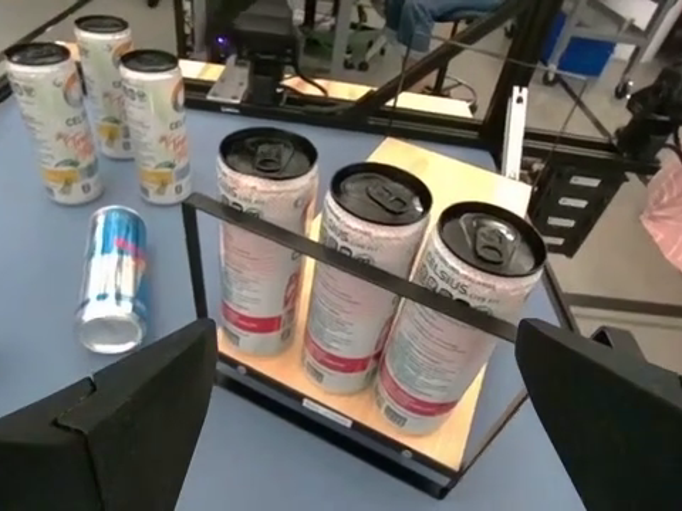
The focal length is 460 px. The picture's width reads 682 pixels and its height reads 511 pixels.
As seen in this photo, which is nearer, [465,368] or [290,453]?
[465,368]

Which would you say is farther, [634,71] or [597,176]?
[634,71]

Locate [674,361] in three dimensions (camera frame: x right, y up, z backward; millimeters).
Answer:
(1214, -386, -1698)

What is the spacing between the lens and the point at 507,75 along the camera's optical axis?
665 millimetres

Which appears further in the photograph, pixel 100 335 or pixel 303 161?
pixel 100 335

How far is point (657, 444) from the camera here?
0.226ft

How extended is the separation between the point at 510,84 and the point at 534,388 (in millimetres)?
660

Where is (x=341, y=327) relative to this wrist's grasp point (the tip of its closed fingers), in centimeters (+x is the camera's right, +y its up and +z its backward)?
(-0.6, -2.2, -16.3)

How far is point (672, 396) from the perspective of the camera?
6.8 centimetres

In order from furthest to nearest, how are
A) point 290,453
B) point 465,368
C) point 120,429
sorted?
point 290,453
point 465,368
point 120,429

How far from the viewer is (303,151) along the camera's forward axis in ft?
0.851

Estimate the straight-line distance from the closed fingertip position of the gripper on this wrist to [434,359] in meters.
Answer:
0.152

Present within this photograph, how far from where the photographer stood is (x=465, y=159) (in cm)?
69.8

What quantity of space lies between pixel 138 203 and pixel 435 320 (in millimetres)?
392

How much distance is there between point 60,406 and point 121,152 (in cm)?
55.6

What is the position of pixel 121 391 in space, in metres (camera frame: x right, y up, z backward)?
(-0.033, -0.020, -0.068)

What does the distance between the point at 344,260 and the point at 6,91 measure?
658 mm

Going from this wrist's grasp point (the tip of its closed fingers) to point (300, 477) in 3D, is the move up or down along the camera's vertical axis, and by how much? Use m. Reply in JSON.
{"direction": "down", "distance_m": 0.137}

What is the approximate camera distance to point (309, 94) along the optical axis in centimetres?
72.3

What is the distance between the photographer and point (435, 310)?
21.8 cm

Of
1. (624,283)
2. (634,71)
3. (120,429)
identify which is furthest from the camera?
(634,71)

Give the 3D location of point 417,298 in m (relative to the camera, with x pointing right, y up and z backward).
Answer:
(0.036, -0.021, -0.219)

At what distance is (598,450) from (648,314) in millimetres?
2159

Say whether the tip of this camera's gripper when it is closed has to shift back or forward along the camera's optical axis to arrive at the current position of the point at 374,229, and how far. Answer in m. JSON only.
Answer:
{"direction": "forward", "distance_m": 0.115}

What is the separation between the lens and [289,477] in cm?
32.0

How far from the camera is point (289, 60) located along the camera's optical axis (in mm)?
644

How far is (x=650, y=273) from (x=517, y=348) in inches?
94.48
